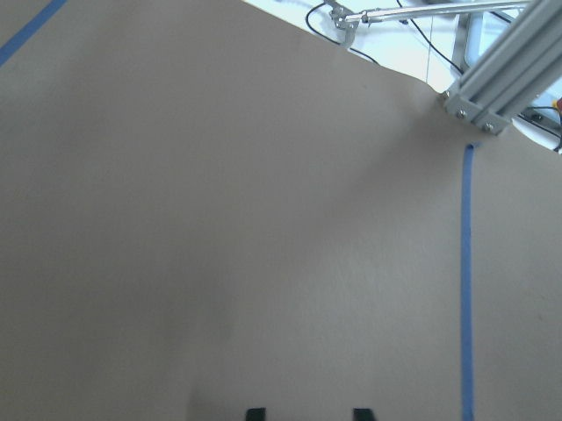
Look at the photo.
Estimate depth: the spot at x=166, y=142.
12.2in.
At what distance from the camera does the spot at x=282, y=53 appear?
15.7in.
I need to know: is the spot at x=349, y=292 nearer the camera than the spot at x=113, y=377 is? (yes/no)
No.
